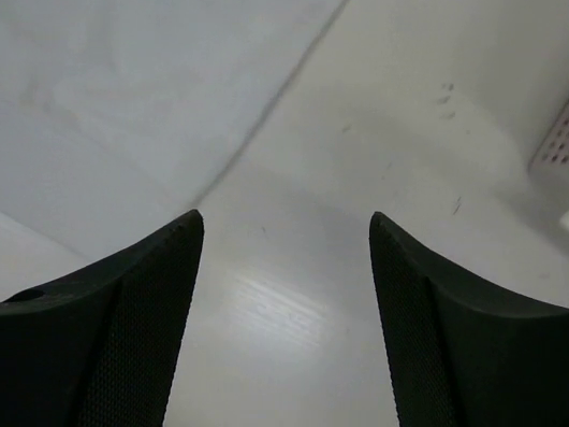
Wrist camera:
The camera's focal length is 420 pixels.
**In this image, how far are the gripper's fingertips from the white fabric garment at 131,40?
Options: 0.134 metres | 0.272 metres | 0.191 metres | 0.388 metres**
0.191 metres

